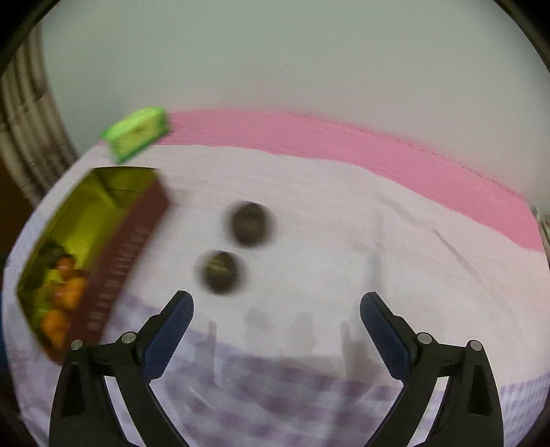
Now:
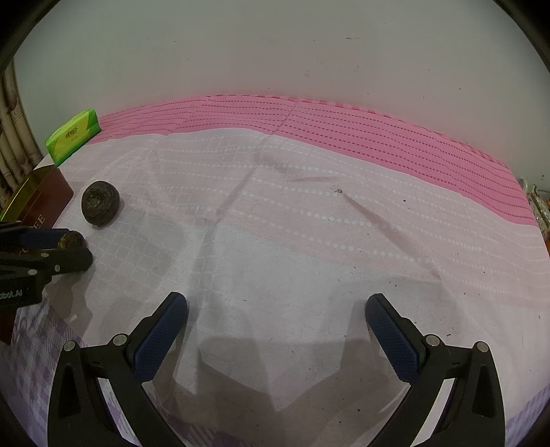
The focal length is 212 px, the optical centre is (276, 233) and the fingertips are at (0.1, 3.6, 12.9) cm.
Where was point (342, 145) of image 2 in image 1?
[424, 188]
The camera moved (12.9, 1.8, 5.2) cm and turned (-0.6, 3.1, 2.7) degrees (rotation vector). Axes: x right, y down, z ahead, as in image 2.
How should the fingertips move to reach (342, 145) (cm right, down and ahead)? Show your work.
In image 1: (424, 188)
Lens distortion: too large to triangulate
Depth by eye ≈ 20.8 cm
Right of the camera ≈ 7.2 cm
Down from the camera ≈ -9.5 cm
From the fingertips = (right, down, depth) - fingertips = (7.2, -9.5, 20.8) - (0.1, 3.6, 12.9) = (7.1, -13.1, 7.9) cm
Would closing now pinch that exact spot? no
